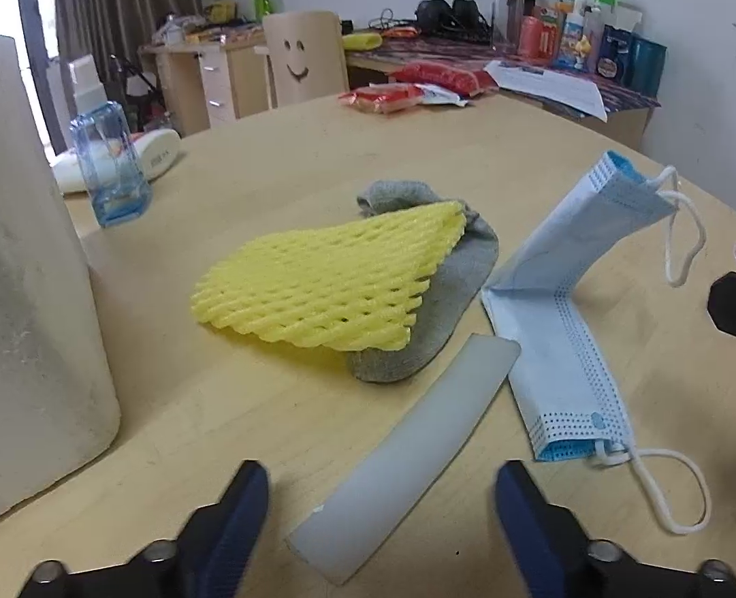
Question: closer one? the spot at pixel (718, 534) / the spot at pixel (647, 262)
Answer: the spot at pixel (718, 534)

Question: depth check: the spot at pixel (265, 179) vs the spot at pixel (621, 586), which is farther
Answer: the spot at pixel (265, 179)

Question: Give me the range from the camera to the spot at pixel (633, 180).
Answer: 11.9 cm

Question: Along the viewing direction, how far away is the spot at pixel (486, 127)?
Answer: 39.2 cm

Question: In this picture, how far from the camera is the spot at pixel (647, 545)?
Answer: 10.2 cm

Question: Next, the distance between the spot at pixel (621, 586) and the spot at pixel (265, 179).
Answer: 30.8 cm

